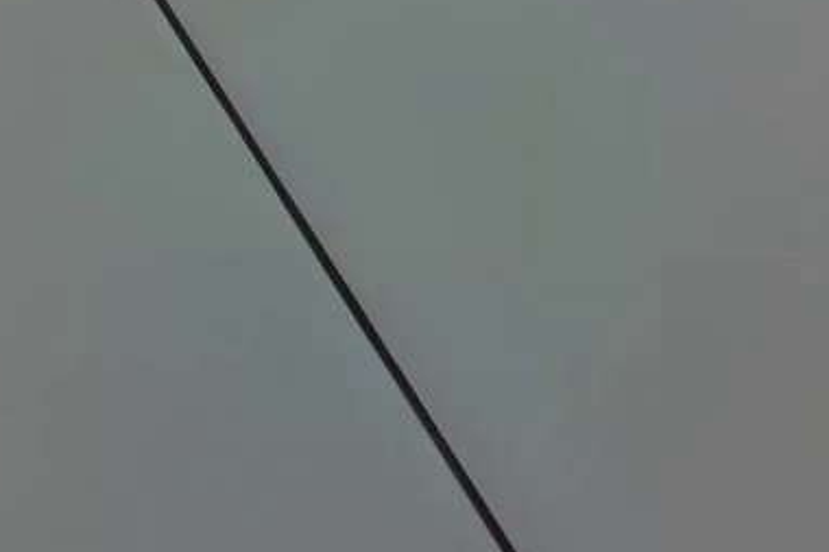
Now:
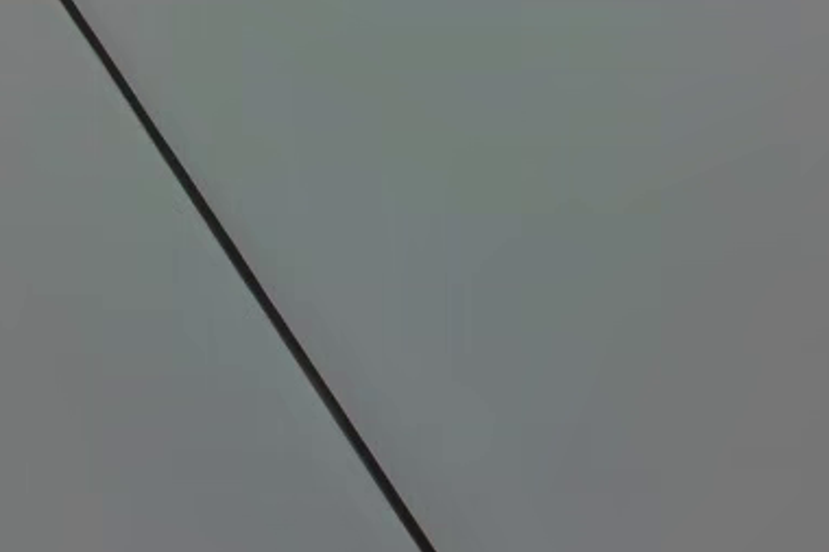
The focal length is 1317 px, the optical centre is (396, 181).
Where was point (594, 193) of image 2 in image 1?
[707, 262]
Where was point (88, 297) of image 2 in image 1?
[222, 350]
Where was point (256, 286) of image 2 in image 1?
[379, 344]
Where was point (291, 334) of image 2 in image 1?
[412, 391]
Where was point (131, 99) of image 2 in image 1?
[264, 163]
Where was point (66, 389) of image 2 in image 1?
[201, 437]
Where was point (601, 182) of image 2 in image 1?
[713, 251]
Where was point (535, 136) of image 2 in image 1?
[649, 206]
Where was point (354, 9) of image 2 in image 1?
[475, 81]
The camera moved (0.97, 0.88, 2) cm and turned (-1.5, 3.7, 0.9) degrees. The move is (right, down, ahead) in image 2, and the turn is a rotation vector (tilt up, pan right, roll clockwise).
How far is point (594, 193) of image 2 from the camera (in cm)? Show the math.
Same point in image 1: (707, 262)
Lens distortion: small
Corrected for the turn = (707, 262) rotated by (1.5, -3.7, -0.9) degrees = (619, 222)
Parallax in y = 222 - 193 = 29 px
Pixels from centre = 222 - 181 = 41 px
Depth = (focal length × move down - pixels from centre × move ahead) / parallax = (1317 × 0.88 - 41 × 2) / 29 = (1158.96 - 82) / 29 = 1076.96 / 29 = 37.1 cm
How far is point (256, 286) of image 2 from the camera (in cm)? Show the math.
Same point in image 1: (379, 344)
Lens distortion: small
Corrected for the turn = (379, 344) rotated by (1.5, -3.7, -0.9) degrees = (296, 310)
Parallax in x = 296 - 256 = 40 px
Pixels from centre = 296 - 396 = -100 px
Depth = (focal length × move right - pixels from centre × move ahead) / parallax = (1317 × 0.97 - (-100) × 2) / 40 = (1277.49 - (-200)) / 40 = 1477.49 / 40 = 36.9 cm
